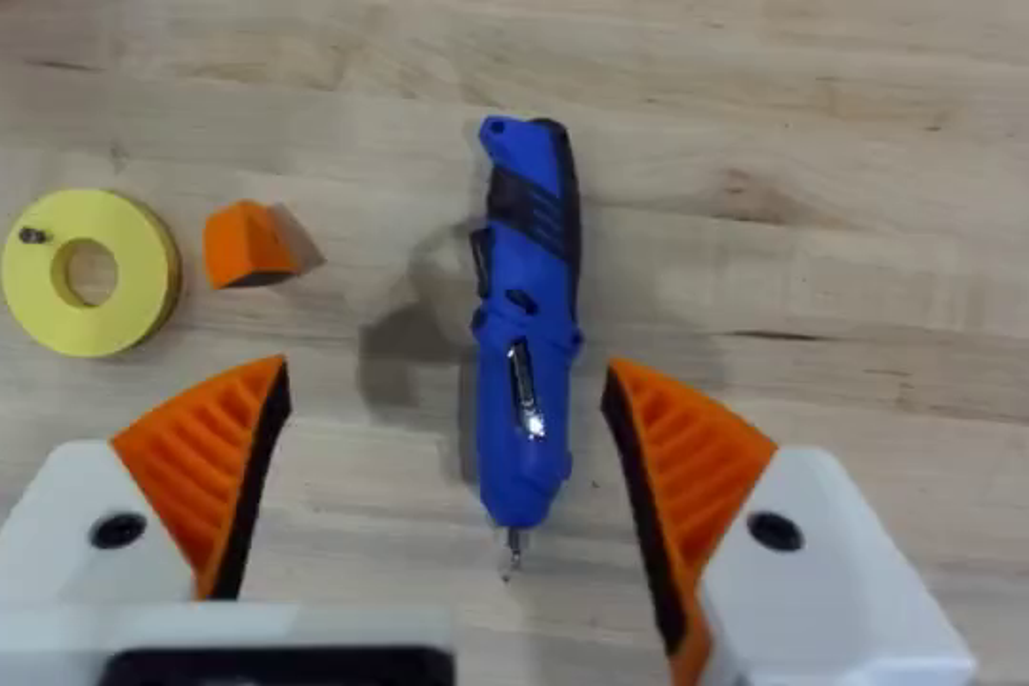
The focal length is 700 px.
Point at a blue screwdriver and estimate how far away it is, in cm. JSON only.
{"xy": [526, 241], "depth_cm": 33.9}
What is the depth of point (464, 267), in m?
0.379
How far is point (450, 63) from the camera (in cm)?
36.9
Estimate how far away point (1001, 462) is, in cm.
38.0
